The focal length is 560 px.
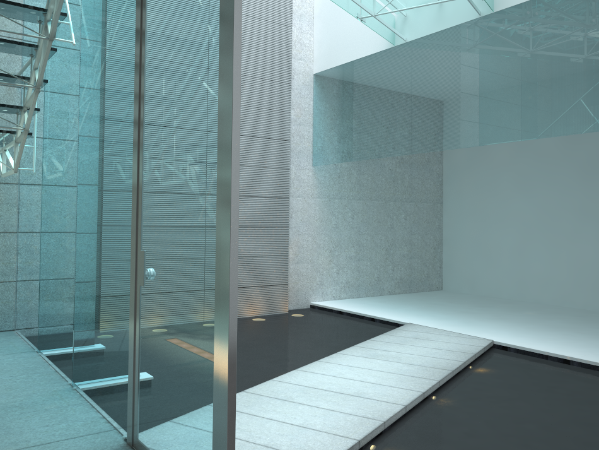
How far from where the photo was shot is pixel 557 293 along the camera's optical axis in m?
6.45

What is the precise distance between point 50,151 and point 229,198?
2533 millimetres

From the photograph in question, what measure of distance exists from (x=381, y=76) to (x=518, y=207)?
2.62m

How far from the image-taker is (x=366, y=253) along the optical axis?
6.97 meters

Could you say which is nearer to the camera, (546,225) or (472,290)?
(546,225)

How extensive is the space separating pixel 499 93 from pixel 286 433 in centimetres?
323

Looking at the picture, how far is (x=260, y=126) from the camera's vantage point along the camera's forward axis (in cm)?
582

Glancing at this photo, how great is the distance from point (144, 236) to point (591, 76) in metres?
3.28

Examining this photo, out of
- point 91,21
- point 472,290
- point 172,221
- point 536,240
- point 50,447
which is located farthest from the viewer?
point 472,290

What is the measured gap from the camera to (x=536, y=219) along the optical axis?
666 cm

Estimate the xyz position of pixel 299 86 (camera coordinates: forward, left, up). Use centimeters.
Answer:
(634, 0, 159)

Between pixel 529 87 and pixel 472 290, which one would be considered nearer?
pixel 529 87

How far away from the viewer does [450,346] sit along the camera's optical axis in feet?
14.0

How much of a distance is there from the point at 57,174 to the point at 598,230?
543 cm

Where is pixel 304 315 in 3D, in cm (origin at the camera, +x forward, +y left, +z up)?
(591, -5, -95)

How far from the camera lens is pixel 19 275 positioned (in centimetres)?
452

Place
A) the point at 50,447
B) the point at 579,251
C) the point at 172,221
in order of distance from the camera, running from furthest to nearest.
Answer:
the point at 579,251
the point at 50,447
the point at 172,221

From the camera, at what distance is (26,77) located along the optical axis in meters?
3.45

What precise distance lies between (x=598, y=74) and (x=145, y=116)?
10.4 feet

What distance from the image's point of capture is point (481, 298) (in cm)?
696

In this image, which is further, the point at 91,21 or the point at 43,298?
the point at 43,298

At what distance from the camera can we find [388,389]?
10.3ft

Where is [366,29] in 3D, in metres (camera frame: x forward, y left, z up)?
(5.71, -0.69, 2.02)
